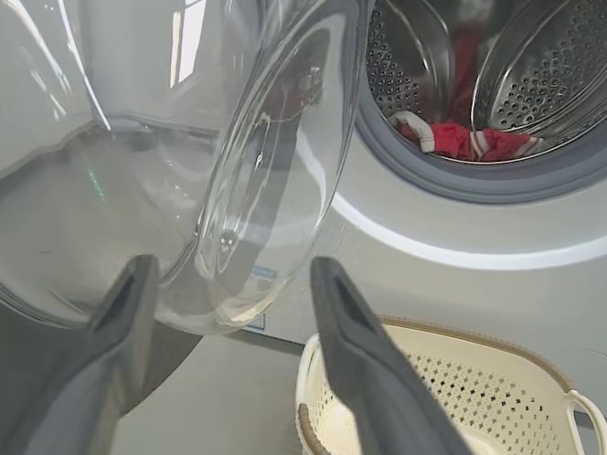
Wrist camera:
The distance from the camera to point (486,304) is 538 mm.
Of the machine at (535,301) and the drum at (566,58), the shallower in depth is the machine.
From the viewpoint of this photo, point (575,368) is 563 mm away.
The depth of point (172,424) is 535 mm.
Looking through the camera, point (437,99) is about 788 mm away.
Of point (399,10) and point (175,405), the more remote from the camera is point (399,10).
